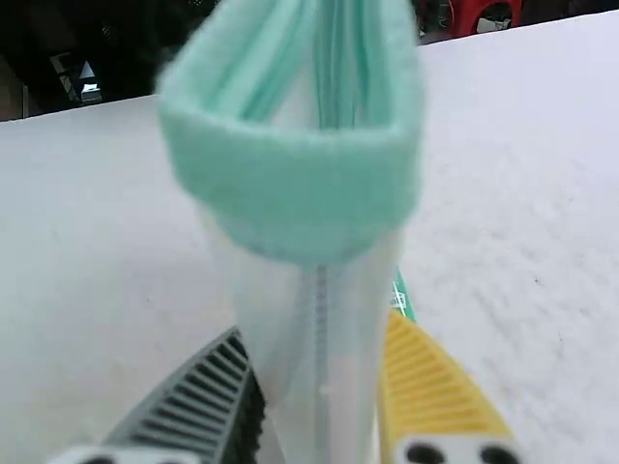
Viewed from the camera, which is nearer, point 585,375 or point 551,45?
point 585,375

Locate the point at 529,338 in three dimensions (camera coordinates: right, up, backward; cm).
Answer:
(12.9, -6.2, -25.7)

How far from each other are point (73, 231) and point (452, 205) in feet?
0.917

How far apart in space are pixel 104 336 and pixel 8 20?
50.92 inches

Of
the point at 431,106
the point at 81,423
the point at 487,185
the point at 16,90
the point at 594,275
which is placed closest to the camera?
the point at 81,423

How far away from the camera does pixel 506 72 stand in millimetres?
459

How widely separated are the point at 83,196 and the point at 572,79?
1.553 feet

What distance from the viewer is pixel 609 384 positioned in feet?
0.783

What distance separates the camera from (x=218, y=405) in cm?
9.3

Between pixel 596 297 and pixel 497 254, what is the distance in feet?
0.206

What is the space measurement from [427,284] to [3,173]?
0.346 m

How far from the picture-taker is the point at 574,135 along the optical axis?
15.19 inches

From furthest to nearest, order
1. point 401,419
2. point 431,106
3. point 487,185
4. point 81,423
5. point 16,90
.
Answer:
point 16,90
point 431,106
point 487,185
point 81,423
point 401,419

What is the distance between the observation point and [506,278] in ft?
0.940

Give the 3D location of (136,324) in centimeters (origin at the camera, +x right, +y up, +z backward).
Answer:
(-10.5, -5.6, -26.6)

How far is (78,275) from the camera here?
11.44 inches

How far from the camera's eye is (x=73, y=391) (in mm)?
239

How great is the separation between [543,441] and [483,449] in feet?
0.590

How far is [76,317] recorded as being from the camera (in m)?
0.269

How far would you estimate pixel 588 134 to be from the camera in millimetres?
387

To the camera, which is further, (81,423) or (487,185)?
(487,185)

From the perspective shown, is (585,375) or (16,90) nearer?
(585,375)

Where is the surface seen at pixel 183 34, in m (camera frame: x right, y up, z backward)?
(-0.158, 0.247, -0.546)
